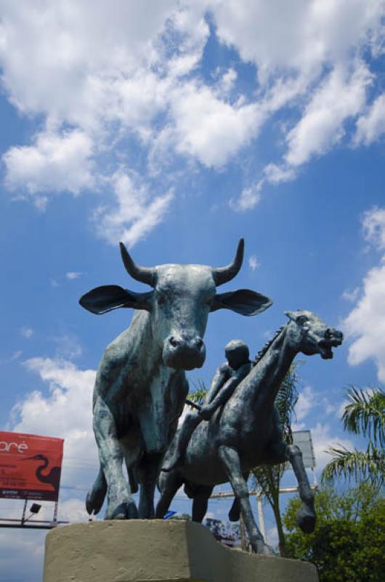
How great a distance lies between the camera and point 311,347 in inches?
227

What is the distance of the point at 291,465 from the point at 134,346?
255 centimetres

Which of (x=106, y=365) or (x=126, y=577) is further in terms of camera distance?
(x=106, y=365)

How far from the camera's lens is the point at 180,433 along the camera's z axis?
628 cm

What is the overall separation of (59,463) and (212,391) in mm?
29102

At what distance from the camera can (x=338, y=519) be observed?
1273 cm

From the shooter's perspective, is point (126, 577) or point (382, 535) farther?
point (382, 535)

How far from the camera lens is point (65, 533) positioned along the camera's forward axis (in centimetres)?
276

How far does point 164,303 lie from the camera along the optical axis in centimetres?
358

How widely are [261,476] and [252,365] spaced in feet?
23.4

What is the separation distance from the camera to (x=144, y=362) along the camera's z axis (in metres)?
3.95

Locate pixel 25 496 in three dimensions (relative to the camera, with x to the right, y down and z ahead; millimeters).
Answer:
(-9234, 11317, 30828)

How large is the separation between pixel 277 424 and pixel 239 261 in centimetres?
268

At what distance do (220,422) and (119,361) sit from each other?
8.06ft

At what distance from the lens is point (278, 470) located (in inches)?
503

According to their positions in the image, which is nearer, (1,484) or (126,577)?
(126,577)

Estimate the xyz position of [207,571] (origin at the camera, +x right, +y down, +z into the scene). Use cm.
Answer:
(8, 143, 285)

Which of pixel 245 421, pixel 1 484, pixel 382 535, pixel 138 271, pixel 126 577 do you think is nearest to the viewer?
pixel 126 577

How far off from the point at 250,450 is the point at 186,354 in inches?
122

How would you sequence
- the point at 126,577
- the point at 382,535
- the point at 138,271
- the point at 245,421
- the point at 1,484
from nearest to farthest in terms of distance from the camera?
1. the point at 126,577
2. the point at 138,271
3. the point at 245,421
4. the point at 382,535
5. the point at 1,484

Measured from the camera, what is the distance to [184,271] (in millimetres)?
3703

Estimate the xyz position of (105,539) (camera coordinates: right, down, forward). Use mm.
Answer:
(-413, 1181, 2662)

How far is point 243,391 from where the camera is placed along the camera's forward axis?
6.09 meters
